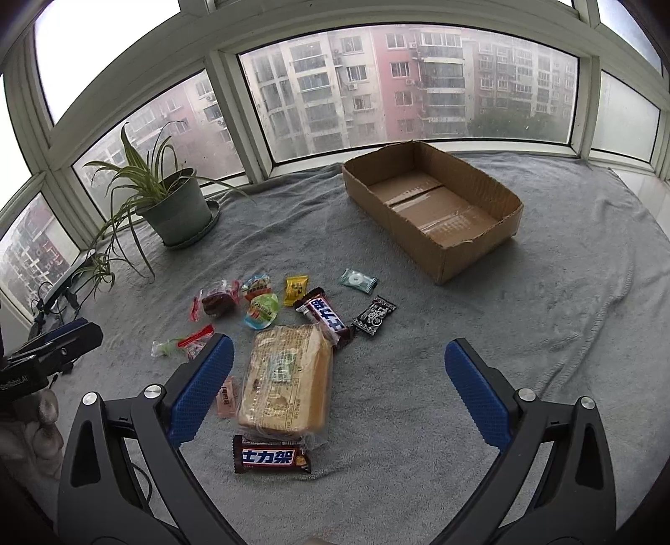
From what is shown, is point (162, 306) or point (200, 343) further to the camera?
point (162, 306)

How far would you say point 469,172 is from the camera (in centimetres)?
35.5

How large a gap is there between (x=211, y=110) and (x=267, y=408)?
0.57 meters

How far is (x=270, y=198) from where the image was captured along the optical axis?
0.50m

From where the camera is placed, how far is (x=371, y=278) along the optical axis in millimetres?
315

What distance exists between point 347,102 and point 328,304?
0.42 metres

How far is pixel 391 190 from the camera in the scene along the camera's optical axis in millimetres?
434

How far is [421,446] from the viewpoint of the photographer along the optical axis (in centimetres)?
17.9

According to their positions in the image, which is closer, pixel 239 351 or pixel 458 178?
pixel 239 351

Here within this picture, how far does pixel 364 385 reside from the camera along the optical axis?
0.763 feet

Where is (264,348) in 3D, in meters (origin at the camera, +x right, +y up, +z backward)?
(-0.074, -0.085, -0.246)

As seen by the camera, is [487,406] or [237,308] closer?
[487,406]

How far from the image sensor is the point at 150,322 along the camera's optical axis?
33.9cm

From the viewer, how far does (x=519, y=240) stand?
310 mm

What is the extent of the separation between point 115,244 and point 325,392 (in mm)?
784

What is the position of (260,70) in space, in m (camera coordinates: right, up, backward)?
(-0.154, 0.393, -0.396)

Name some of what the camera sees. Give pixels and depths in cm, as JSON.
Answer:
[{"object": "empty cardboard box", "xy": [435, 209], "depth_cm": 37.9}, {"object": "brown chocolate bar", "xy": [272, 459], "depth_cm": 18.0}, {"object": "large bread pack", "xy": [287, 379], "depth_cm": 20.7}, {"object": "snacks", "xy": [375, 316], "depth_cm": 27.6}]

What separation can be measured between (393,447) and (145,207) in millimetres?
543
